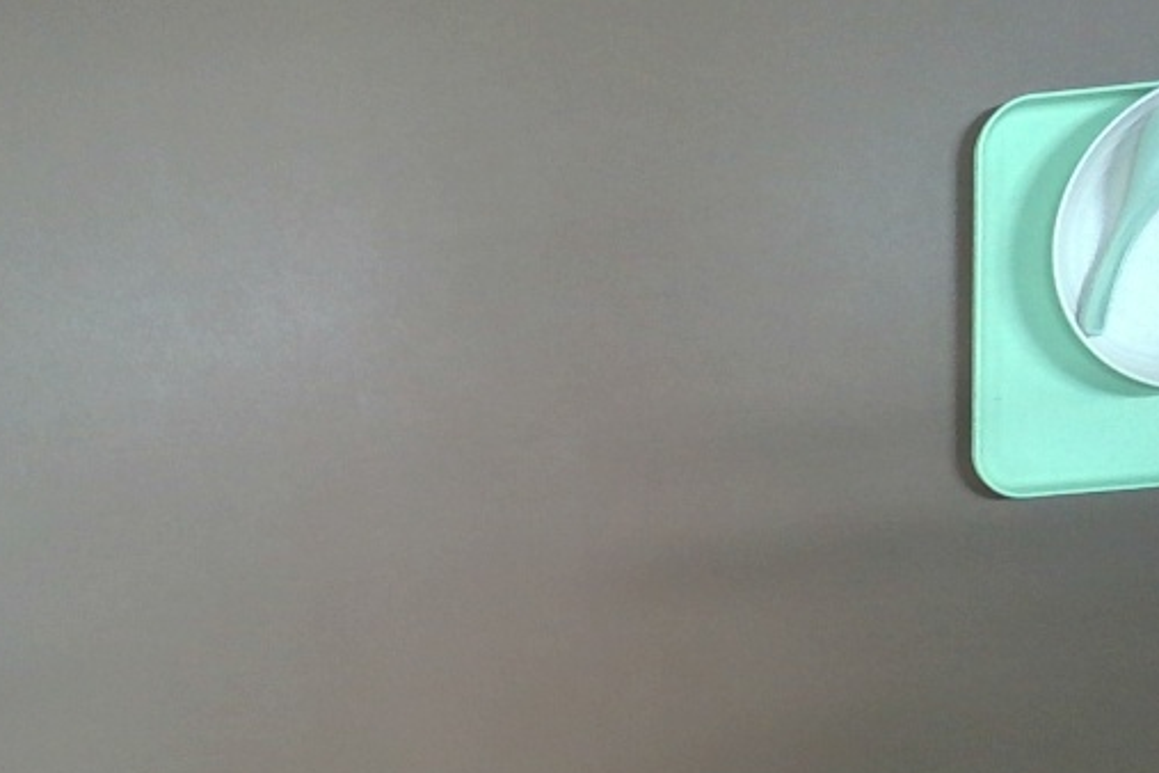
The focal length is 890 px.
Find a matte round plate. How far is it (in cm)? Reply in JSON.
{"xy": [1157, 321], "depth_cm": 58.9}
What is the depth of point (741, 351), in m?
0.614
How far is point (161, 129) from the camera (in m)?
0.602
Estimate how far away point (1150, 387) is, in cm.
60.5
